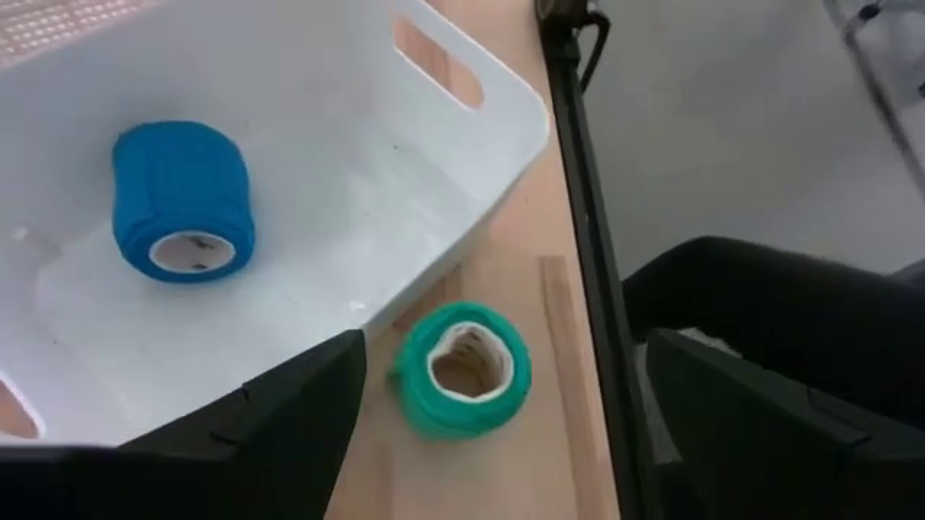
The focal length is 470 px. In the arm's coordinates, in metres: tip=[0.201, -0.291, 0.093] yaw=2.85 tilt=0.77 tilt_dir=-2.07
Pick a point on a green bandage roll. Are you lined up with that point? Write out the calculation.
Green bandage roll: pixel (463, 367)
Going straight down, the gripper lands at: (457, 389)
Error right in the image: about 0.010 m
Error up in the image: about 0.016 m
Image right, in the arm's axes = (cos(yaw), sin(yaw)) = (cos(2.85), sin(2.85)) = (-0.958, 0.287)
Image up, in the arm's axes = (-sin(yaw), cos(yaw)) = (-0.287, -0.958)
Move = error right * image right + error up * image up = 0.010 * (-0.958, 0.287) + 0.016 * (-0.287, -0.958) = (-0.014, -0.012) m
New position = tip + move = (0.201, -0.291) + (-0.014, -0.012) = (0.187, -0.303) m
Length of the move = sqrt((-0.014)^2 + (-0.012)^2) = 0.018 m
Lined up (within 0.02 m)? 0.018 < 0.02, so yes
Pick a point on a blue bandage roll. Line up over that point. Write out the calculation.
Blue bandage roll: pixel (182, 202)
Going straight down, the gripper lands at: (457, 389)
Error right in the image: about -0.108 m
Error up in the image: about 0.066 m
Image right, in the arm's axes = (cos(yaw), sin(yaw)) = (cos(2.85), sin(2.85)) = (-0.958, 0.287)
Image up, in the arm's axes = (-sin(yaw), cos(yaw)) = (-0.287, -0.958)
Move = error right * image right + error up * image up = -0.108 * (-0.958, 0.287) + 0.066 * (-0.287, -0.958) = (0.085, -0.094) m
New position = tip + move = (0.201, -0.291) + (0.085, -0.094) = (0.286, -0.385) m
Length of the move = sqrt(0.085^2 + (-0.094)^2) = 0.127 m
Already lined up (within 0.02 m)? 0.127 >= 0.02, so no
